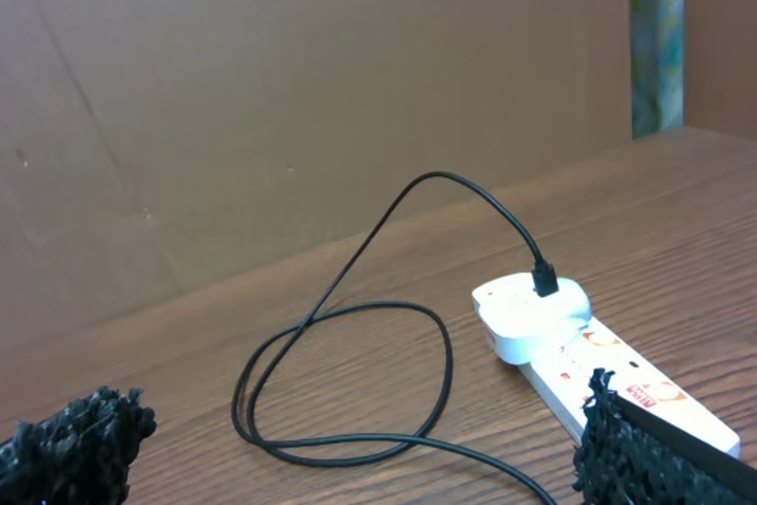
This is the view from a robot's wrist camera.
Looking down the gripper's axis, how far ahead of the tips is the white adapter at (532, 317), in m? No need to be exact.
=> 0.18 m
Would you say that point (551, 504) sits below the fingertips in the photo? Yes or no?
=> yes
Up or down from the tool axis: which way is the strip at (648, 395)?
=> down
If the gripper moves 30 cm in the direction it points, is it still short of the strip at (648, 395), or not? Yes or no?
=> no
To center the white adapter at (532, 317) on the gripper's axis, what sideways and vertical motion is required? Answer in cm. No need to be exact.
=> right: 11 cm, down: 10 cm
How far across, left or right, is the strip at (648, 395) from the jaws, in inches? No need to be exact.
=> right: 6 in
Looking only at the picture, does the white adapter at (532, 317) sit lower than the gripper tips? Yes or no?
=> no
